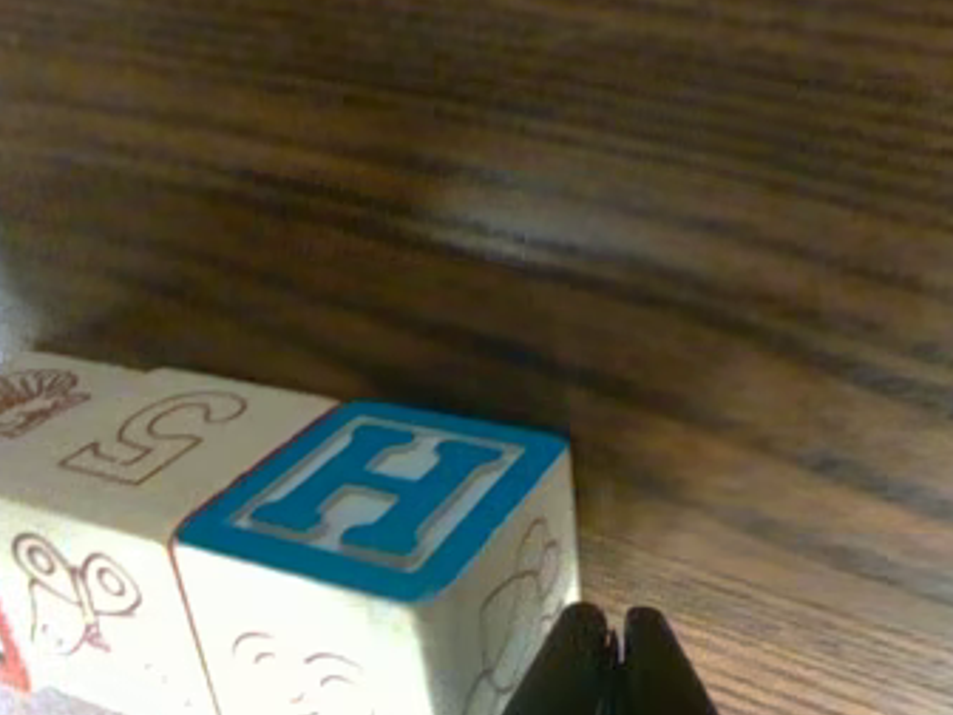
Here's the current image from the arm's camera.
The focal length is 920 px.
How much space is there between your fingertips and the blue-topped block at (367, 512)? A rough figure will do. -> roughly 3 centimetres
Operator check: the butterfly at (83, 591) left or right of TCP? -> left
